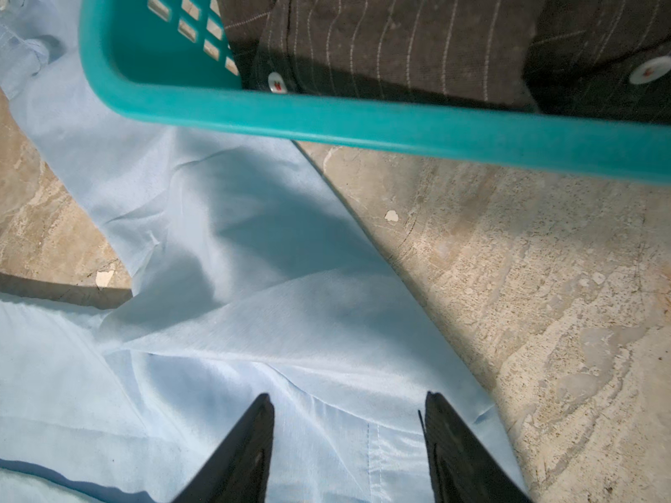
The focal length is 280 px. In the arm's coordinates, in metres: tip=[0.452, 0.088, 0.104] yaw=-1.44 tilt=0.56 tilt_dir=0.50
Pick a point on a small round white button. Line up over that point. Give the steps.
Small round white button: pixel (656, 67)
Spot straight below the gripper: (367, 354)
Error right in the picture ≈ 0.109 m
Error up in the picture ≈ 0.111 m
Picture right, in the arm's axes = (cos(yaw), sin(yaw)) = (cos(-1.44), sin(-1.44)) = (0.130, -0.991)
Picture up, in the arm's axes = (-sin(yaw), cos(yaw)) = (0.991, 0.130)
Move = error right × picture right + error up × picture up = 0.109 × (0.130, -0.991) + 0.111 × (0.991, 0.130) = (0.124, -0.094) m
Target = tip + move = (0.452, 0.088) + (0.124, -0.094) = (0.576, -0.006) m
Distance to move = √(0.124² + (-0.094)²) = 0.156 m
Lined up already (within 0.02 m)? 0.156 ≥ 0.02, so no
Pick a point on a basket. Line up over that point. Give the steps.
Basket: pixel (156, 55)
Spot straight below the gripper: (367, 354)
Error right in the picture ≈ -0.087 m
Error up in the picture ≈ 0.133 m
Picture right, in the arm's axes = (cos(yaw), sin(yaw)) = (cos(-1.44), sin(-1.44)) = (0.130, -0.991)
Picture up, in the arm's axes = (-sin(yaw), cos(yaw)) = (0.991, 0.130)
Move = error right × picture right + error up × picture up = -0.087 × (0.130, -0.991) + 0.133 × (0.991, 0.130) = (0.120, 0.104) m
Target = tip + move = (0.452, 0.088) + (0.120, 0.104) = (0.572, 0.192) m
Distance to move = √(0.120² + 0.104²) = 0.159 m
Lined up already (within 0.02 m)? 0.159 ≥ 0.02, so no
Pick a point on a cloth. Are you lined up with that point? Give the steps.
Cloth: pixel (86, 402)
Spot straight below the gripper: (367, 354)
Error right in the picture ≈ -0.239 m
Error up in the picture ≈ -0.062 m
Picture right, in the arm's axes = (cos(yaw), sin(yaw)) = (cos(-1.44), sin(-1.44)) = (0.130, -0.991)
Picture up, in the arm's axes = (-sin(yaw), cos(yaw)) = (0.991, 0.130)
Move = error right × picture right + error up × picture up = -0.239 × (0.130, -0.991) + (-0.062) × (0.991, 0.130) = (-0.093, 0.229) m
Target = tip + move = (0.452, 0.088) + (-0.093, 0.229) = (0.359, 0.317) m
Distance to move = √((-0.093)² + 0.229²) = 0.247 m
Lined up (within 0.02 m)? 0.247 ≥ 0.02, so no
